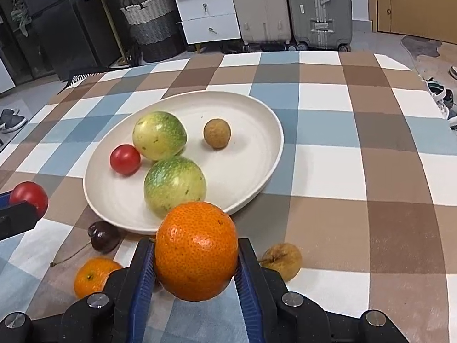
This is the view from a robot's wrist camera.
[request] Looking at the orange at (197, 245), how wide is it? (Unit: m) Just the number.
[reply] 0.032
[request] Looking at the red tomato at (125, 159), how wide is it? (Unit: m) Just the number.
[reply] 0.031
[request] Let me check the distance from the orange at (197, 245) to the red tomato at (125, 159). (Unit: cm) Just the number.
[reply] 19.2
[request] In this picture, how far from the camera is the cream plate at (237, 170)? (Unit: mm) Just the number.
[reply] 256
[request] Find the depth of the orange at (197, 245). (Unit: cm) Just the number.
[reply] 10.0
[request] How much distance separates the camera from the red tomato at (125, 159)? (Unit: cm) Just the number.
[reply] 27.4
